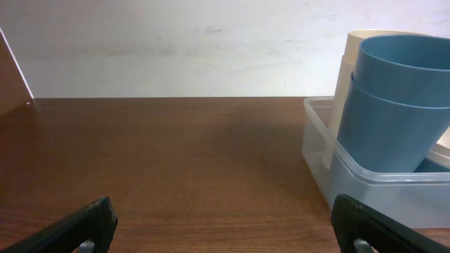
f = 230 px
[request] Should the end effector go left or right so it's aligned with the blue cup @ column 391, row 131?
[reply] right
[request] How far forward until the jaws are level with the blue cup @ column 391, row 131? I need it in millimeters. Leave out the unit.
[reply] 103
